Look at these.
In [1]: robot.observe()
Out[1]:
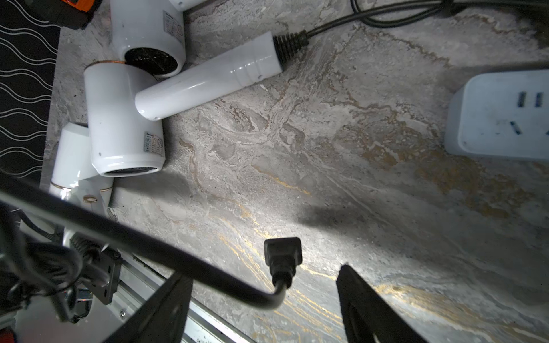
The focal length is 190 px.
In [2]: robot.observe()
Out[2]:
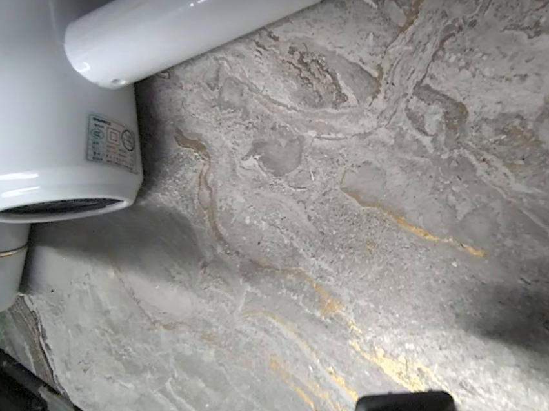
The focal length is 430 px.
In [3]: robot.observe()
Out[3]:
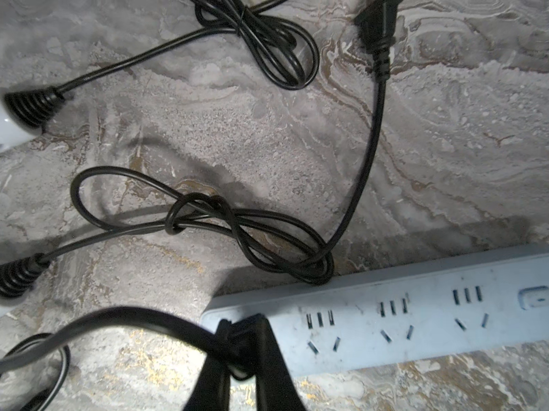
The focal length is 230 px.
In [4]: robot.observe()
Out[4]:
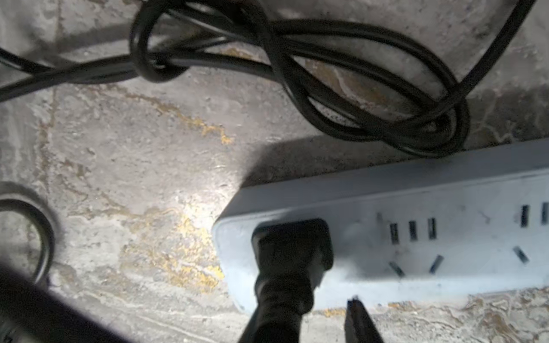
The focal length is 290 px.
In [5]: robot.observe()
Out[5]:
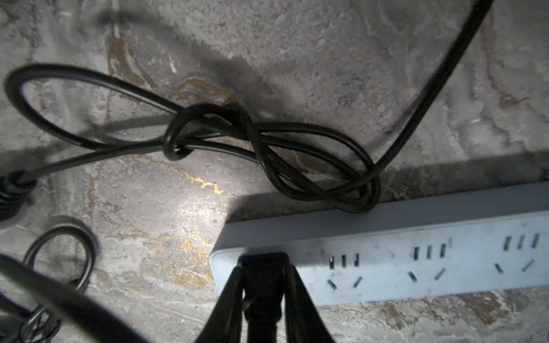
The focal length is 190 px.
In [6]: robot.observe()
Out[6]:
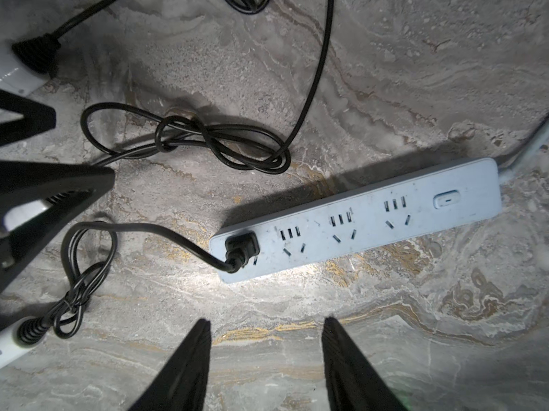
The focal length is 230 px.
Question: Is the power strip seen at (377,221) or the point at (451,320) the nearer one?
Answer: The power strip seen at (377,221).

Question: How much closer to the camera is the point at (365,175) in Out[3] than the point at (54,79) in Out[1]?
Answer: 25.0 centimeters.

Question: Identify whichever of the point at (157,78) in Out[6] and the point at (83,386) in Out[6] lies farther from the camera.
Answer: The point at (83,386) in Out[6].

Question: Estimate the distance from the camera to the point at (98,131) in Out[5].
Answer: 11.3 centimeters.

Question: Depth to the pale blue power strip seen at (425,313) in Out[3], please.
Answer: 14.7 centimeters.

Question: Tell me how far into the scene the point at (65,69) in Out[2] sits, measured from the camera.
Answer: 24.9 centimeters.

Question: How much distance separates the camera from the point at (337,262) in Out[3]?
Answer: 17.2 centimeters.

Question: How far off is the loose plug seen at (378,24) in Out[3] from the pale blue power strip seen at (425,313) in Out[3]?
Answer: 17.4 centimeters.

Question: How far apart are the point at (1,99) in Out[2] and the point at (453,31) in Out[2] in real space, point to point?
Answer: 21.3 centimeters.

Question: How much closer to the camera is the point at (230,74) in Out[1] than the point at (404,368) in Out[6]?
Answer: 5.5 centimeters.

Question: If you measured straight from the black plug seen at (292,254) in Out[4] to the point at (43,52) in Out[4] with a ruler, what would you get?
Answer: 12.5 centimeters.

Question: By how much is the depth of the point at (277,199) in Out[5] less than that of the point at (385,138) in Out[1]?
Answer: 3.4 centimeters.

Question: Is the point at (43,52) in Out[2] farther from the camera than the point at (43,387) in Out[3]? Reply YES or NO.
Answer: YES.

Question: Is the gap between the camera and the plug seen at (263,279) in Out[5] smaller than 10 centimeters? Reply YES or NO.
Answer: YES.

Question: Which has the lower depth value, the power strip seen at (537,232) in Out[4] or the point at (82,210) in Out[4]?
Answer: The power strip seen at (537,232) in Out[4].

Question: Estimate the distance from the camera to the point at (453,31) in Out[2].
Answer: 15.9 centimeters.

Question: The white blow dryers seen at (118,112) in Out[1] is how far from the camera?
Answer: 21.8 centimeters.

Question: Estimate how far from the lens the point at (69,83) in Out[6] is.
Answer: 20.8 centimeters.

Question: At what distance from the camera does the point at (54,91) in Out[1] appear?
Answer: 41.8 centimeters.

